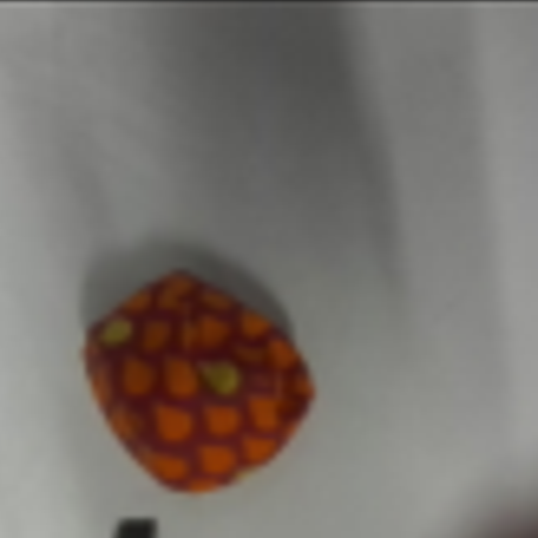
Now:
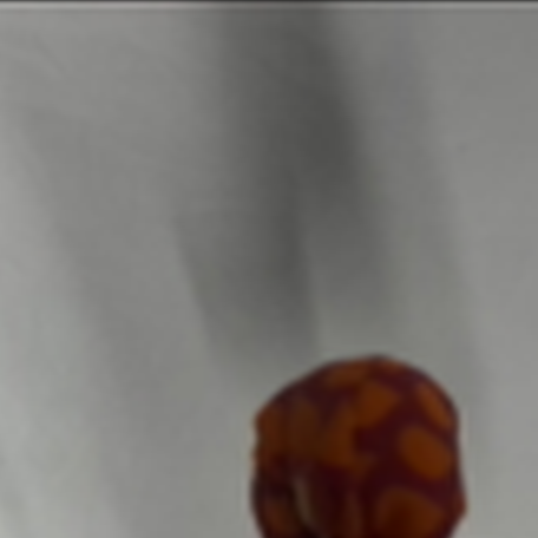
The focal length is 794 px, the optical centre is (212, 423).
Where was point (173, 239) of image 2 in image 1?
[9, 304]
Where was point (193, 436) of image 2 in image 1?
[31, 489]
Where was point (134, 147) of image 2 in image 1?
out of view
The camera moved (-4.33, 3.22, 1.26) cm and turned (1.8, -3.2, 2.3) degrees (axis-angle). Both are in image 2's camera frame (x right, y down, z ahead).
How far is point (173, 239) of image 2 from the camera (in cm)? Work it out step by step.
In image 1: (9, 304)
Lens distortion: small
Without the rotation = (9, 304) rotated by (-1.8, 3.2, -2.3) degrees = (52, 338)
Parallax in x = 52 − 173 = -121 px
Pixels from centre = 52 − 212 = -160 px
Depth = (focal length × move right − pixels from centre × move ahead) ÷ parallax = (794 × (-4.33) − (-160) × 1.26) ÷ (-121) = (-3438.02 − (-201.6)) ÷ (-121) = -3236.42 ÷ (-121) = 26.7 cm
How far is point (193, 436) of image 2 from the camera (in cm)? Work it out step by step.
In image 1: (31, 489)
Lens distortion: small
Without the rotation = (31, 489) rotated by (-1.8, 3.2, -2.3) degrees = (80, 520)
Parallax in x = 80 − 193 = -113 px
Pixels from centre = 80 − 212 = -132 px
Depth = (focal length × move right − pixels from centre × move ahead) ÷ parallax = (794 × (-4.33) − (-132) × 1.26) ÷ (-113) = (-3438.02 − (-166.32)) ÷ (-113) = -3271.7 ÷ (-113) = 29.0 cm
